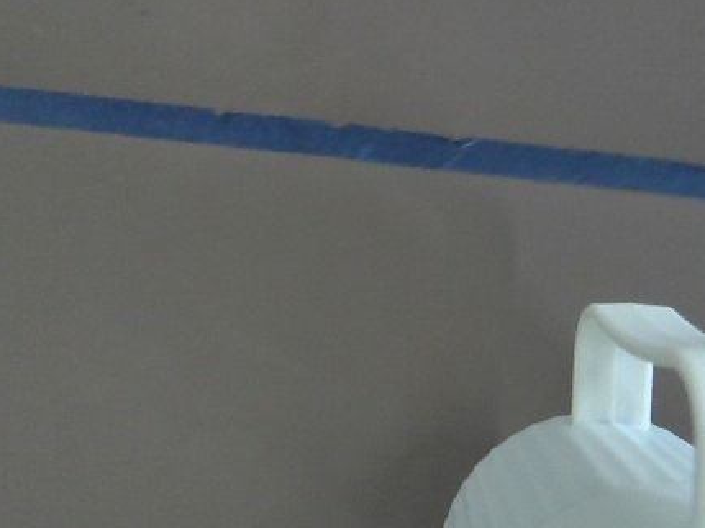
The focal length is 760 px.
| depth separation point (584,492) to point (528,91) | 5.5 cm |
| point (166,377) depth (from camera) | 21.8 cm |
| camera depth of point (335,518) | 21.9 cm |
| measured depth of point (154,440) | 21.9 cm |
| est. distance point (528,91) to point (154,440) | 14.3 cm |
